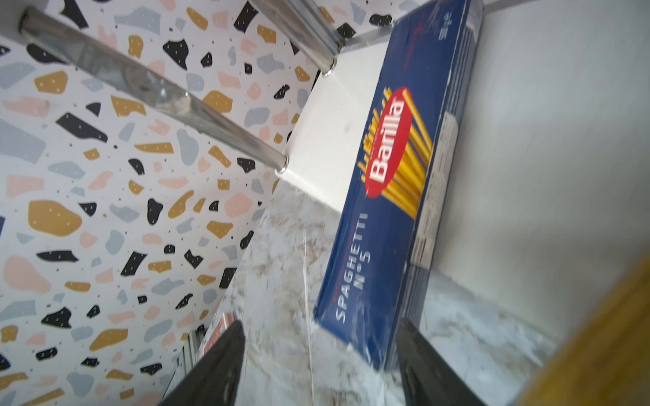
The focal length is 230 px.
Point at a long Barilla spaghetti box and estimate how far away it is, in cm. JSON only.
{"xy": [373, 289], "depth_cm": 13.8}
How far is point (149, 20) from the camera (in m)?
0.370
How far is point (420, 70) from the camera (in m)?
0.170
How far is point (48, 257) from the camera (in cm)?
38.9
